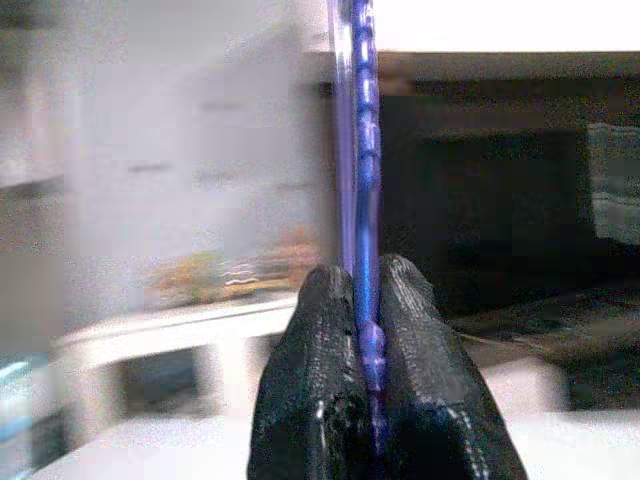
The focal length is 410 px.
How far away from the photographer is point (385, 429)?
0.063 m

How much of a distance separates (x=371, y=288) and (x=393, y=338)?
14 mm

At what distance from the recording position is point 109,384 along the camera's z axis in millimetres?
982

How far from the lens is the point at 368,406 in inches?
2.40

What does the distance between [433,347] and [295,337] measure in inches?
0.89

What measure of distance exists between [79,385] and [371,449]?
1.118m

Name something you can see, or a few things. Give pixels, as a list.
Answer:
- thin blue-purple hanger (358, 150)

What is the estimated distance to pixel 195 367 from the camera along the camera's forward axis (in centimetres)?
102.3

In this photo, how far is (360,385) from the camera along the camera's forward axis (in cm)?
6.0

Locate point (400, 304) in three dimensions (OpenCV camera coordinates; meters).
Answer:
(0.015, 0.013, 0.076)

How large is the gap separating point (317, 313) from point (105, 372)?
109.3cm

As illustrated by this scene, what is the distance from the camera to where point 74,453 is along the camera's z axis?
0.803 meters

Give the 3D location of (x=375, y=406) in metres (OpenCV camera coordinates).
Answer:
(0.009, 0.028, 0.067)

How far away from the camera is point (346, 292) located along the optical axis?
0.260 feet

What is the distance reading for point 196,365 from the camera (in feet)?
3.356
